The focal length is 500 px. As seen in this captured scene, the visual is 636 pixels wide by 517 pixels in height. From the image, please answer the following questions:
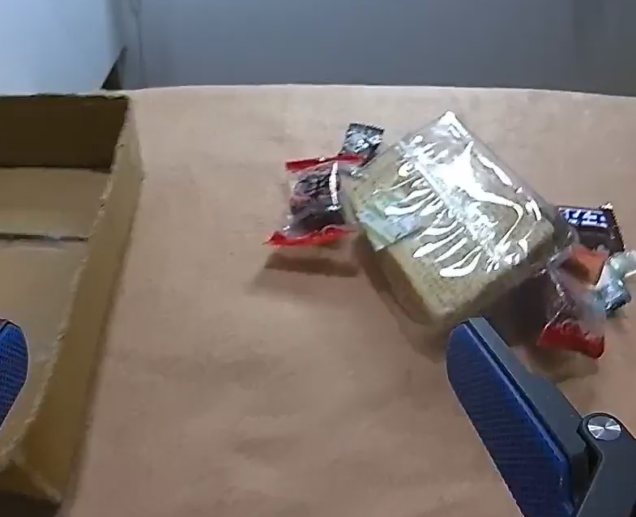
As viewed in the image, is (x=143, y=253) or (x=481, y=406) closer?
(x=481, y=406)

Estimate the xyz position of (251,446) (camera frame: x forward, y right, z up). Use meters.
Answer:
(0.220, -0.028, -0.088)

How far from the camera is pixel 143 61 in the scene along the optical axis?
0.806 m

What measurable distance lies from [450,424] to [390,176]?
14.2 cm

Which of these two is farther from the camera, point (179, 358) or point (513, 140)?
point (513, 140)

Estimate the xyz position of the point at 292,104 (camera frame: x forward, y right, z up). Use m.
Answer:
(0.410, -0.020, 0.130)

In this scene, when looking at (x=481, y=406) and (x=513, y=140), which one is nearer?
(x=481, y=406)

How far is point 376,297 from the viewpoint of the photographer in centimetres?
28.2

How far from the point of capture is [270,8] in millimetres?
755

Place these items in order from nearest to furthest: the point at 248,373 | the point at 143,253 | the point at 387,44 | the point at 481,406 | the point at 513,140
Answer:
the point at 481,406 → the point at 248,373 → the point at 143,253 → the point at 513,140 → the point at 387,44

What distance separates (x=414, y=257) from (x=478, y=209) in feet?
0.141

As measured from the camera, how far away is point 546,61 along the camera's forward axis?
86.4cm

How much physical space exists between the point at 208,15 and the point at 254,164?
53.7cm

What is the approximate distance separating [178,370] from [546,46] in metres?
0.913

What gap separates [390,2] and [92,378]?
76.0cm

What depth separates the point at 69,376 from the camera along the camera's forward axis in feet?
0.648

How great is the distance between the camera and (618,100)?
1.484ft

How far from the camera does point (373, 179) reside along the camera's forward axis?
0.292m

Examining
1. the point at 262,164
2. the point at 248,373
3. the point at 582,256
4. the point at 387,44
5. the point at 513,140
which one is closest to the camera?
the point at 248,373

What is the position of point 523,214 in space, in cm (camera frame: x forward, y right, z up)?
(25.0, 11.0, 2.0)

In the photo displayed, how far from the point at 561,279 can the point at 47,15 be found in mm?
583

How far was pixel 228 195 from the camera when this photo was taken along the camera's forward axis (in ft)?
1.089

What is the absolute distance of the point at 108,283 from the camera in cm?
25.8
